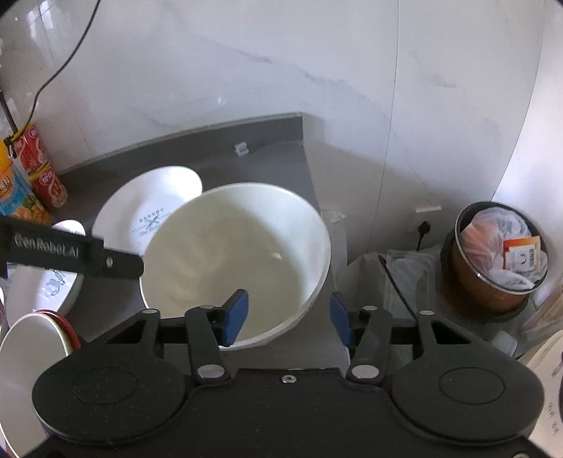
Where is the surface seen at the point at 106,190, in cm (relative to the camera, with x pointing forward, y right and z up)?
(40.8, -34.9, 8.2)

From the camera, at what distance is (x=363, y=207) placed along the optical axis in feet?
1.938

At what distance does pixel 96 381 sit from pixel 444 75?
1.803 ft

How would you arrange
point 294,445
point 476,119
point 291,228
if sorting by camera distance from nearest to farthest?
point 294,445, point 291,228, point 476,119

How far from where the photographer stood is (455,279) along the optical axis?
17.27 inches

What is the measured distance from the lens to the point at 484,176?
537mm

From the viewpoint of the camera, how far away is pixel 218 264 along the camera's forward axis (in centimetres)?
25.6

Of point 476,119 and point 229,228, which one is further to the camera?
point 476,119

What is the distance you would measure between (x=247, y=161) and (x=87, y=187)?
36.0cm

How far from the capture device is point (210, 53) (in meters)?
0.313

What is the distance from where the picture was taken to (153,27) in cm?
25.9

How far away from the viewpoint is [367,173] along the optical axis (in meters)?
0.515

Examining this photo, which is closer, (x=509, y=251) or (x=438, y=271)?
(x=509, y=251)

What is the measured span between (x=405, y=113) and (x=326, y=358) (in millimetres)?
428

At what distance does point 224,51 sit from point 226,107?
98mm

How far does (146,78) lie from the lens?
1.055 feet

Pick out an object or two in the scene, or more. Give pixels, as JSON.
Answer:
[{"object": "orange juice carton", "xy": [17, 198]}, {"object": "red-rimmed bowl", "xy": [33, 348]}]

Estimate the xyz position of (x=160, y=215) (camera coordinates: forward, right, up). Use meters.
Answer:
(0.332, -0.178, 0.025)
